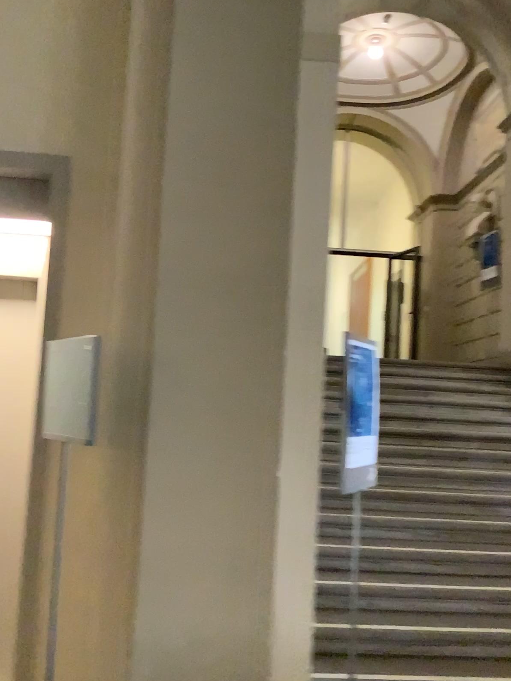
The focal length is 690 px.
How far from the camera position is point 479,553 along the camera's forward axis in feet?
14.7

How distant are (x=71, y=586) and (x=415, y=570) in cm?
226

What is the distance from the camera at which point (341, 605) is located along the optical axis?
150 inches

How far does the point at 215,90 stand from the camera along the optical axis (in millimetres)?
2838

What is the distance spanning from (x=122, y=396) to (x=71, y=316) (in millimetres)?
542

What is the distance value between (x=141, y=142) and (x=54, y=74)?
67cm

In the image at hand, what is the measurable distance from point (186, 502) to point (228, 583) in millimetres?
350

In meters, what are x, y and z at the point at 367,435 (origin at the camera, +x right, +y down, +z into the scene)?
(0.54, 0.46, 3.30)

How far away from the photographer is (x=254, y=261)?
2768mm

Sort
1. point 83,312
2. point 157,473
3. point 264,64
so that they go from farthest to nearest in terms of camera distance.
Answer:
point 83,312, point 264,64, point 157,473

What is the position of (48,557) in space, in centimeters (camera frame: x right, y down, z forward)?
(-83, 86, 272)

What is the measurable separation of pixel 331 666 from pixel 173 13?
10.3 ft

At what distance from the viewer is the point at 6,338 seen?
11.9 feet

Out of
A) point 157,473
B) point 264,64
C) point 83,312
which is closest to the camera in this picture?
point 157,473

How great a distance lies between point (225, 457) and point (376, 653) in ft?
5.32

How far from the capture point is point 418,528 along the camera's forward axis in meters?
4.76

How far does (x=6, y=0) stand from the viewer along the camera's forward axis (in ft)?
10.7

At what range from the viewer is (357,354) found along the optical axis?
3.25 meters

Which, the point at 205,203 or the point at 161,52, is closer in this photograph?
the point at 205,203

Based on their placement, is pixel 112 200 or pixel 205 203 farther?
pixel 112 200

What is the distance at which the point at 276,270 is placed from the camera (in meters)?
2.77

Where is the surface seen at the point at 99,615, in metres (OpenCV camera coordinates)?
(-0.64, 1.12, 2.79)

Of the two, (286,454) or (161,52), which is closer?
(286,454)
